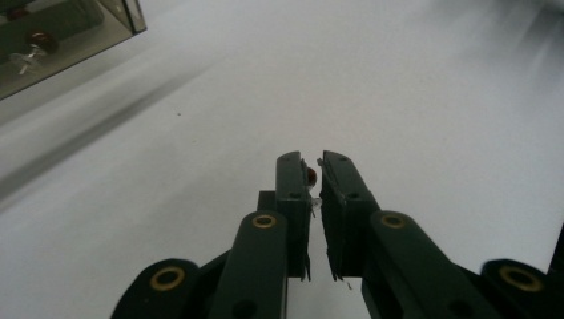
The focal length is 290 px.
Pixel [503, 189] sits 16.8 cm from the camera.
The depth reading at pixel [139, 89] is 16.5 cm.
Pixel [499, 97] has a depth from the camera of 20.3 cm.
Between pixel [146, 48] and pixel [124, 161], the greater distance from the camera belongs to pixel [146, 48].
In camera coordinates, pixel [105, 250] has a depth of 12.5 cm.
